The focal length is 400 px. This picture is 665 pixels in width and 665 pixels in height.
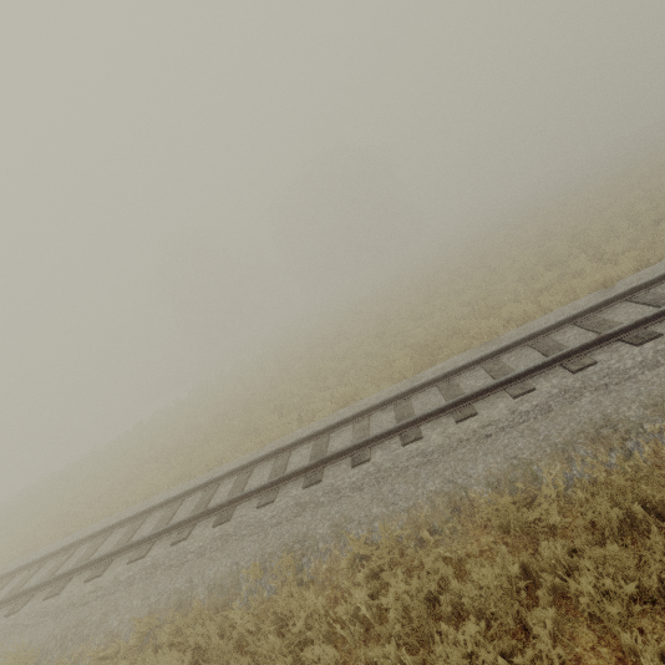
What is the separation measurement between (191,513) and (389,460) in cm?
516

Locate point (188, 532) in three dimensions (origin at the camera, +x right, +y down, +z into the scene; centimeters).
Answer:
(-311, 429, 859)

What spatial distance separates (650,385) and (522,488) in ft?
8.23

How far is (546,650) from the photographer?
3738mm

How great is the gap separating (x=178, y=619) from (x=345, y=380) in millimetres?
9699

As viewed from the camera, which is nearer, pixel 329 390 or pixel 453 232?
pixel 329 390

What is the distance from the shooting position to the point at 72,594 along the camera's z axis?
870cm

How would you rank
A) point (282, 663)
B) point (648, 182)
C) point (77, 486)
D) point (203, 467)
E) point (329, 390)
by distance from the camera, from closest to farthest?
1. point (282, 663)
2. point (203, 467)
3. point (329, 390)
4. point (648, 182)
5. point (77, 486)

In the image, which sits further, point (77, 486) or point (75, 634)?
point (77, 486)

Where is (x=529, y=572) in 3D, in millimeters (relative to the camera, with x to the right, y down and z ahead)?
(2305, 2809, 4904)

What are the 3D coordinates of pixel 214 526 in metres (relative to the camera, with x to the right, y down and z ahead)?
(-2.47, 4.02, 8.33)

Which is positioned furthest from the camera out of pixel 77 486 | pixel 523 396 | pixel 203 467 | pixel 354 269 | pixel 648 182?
pixel 354 269

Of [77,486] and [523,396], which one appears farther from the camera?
[77,486]

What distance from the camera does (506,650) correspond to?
4.16m

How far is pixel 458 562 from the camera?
552cm

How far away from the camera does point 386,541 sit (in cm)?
575

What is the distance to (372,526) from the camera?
6.36m

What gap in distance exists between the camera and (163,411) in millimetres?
30026

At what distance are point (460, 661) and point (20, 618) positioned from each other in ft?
33.5

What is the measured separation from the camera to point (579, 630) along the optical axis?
4.20 metres
